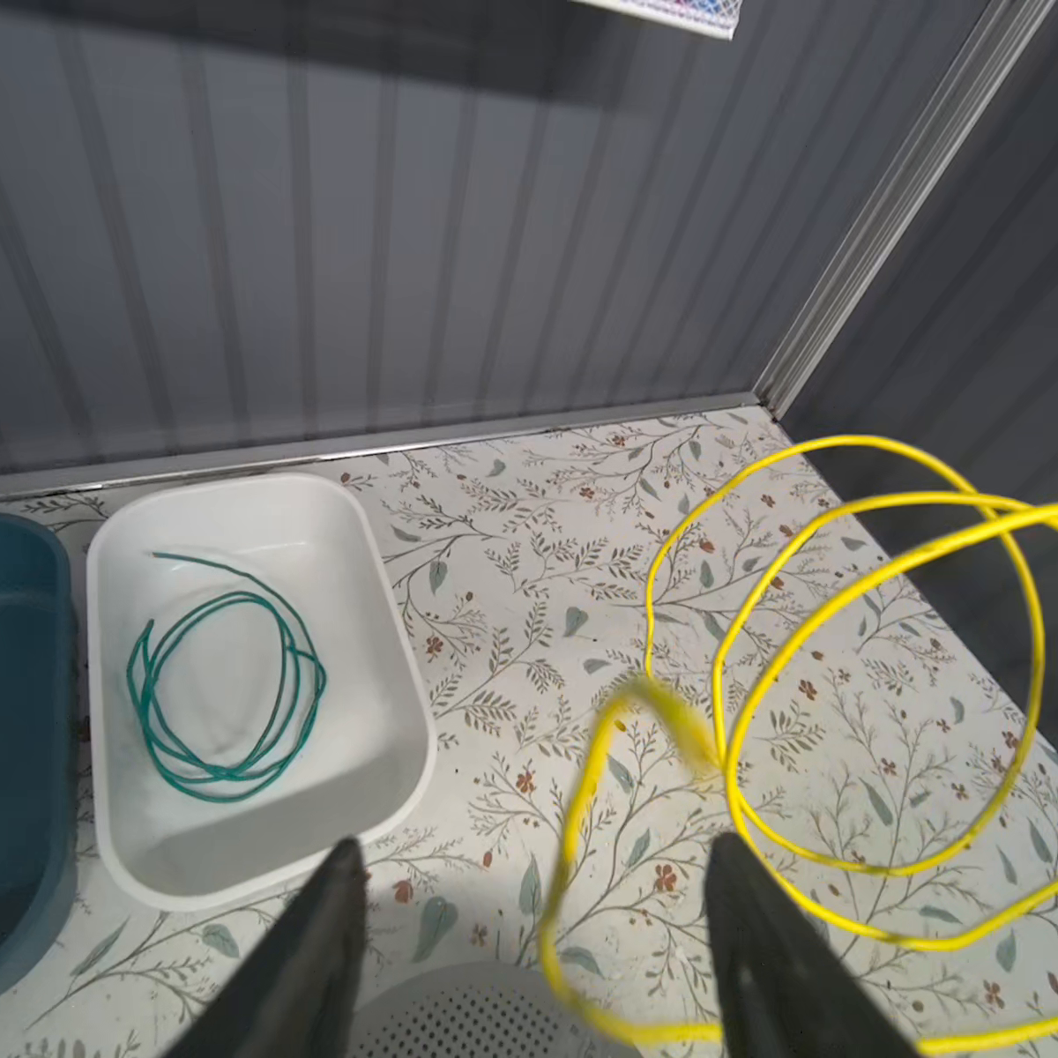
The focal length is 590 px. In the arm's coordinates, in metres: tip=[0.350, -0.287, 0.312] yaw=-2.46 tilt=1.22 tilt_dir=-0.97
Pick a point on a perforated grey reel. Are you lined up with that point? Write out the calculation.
Perforated grey reel: at (479, 1008)
Going straight down, the gripper lands at: (409, 1030)
Error right in the picture ~ 0.030 m
Error up in the picture ~ 0.009 m
Picture right, in the arm's axes = (cos(yaw), sin(yaw)) = (cos(-2.46), sin(-2.46)) = (-0.777, -0.630)
Picture up, in the arm's axes = (-sin(yaw), cos(yaw)) = (0.630, -0.777)
Move = error right * picture right + error up * picture up = 0.030 * (-0.777, -0.630) + 0.009 * (0.630, -0.777) = (-0.018, -0.026) m
Goal = tip + move = (0.350, -0.287) + (-0.018, -0.026) = (0.332, -0.313) m
Distance to move = sqrt((-0.018)**2 + (-0.026)**2) = 0.032 m
Lined up (within 0.02 m)? 0.032 >= 0.02, so no
